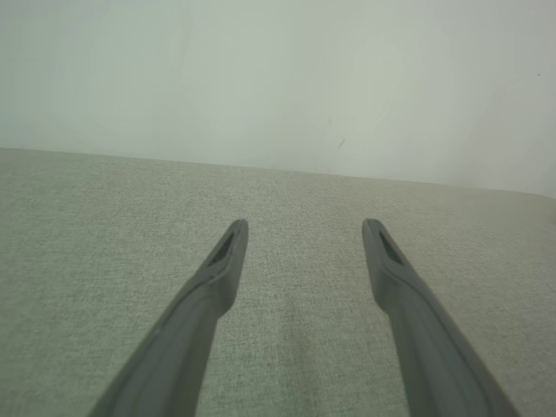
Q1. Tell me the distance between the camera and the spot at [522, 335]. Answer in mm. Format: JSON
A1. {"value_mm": 172}

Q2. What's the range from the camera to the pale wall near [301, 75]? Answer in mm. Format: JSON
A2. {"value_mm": 454}

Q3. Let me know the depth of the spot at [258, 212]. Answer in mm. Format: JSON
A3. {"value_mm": 253}

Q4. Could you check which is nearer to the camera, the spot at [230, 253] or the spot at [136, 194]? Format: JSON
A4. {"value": "spot at [230, 253]"}

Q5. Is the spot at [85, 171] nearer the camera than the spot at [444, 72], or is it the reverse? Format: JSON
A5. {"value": "spot at [85, 171]"}

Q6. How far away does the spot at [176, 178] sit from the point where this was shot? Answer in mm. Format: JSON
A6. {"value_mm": 296}

